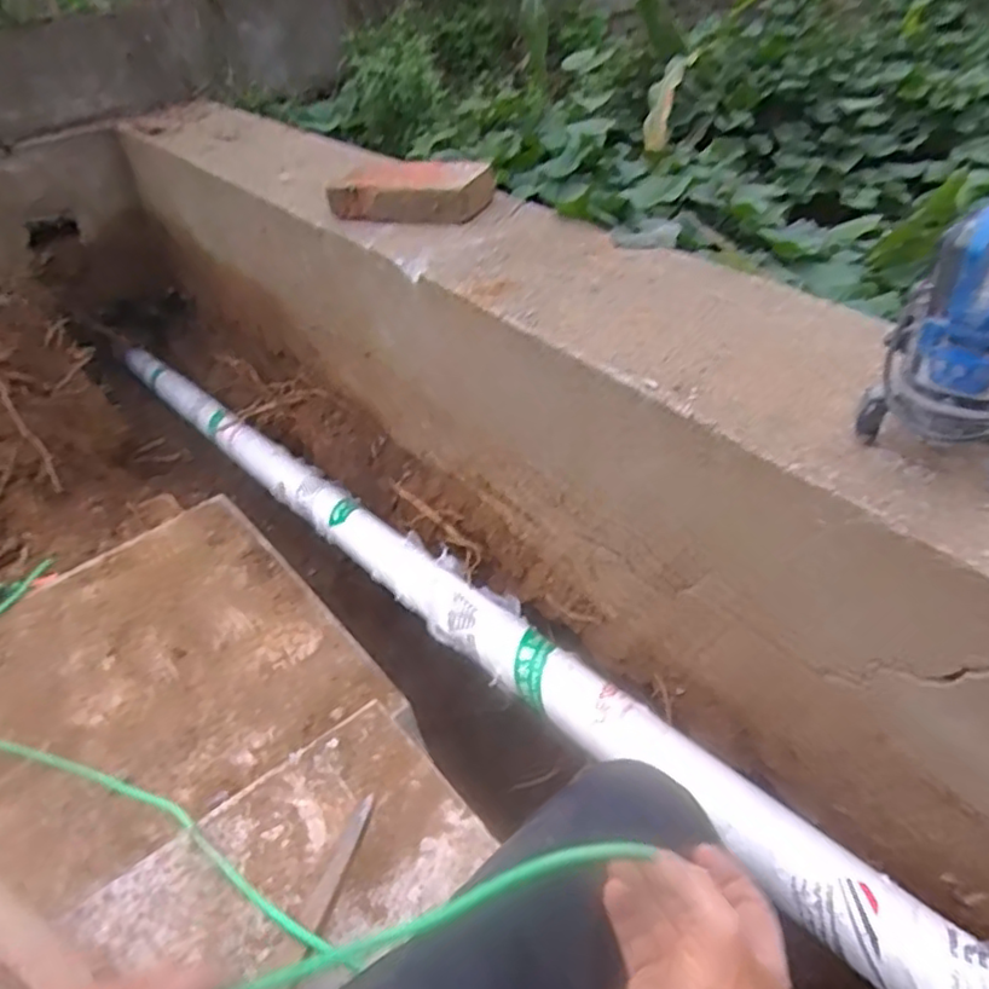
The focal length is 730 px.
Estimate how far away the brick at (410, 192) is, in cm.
109.2
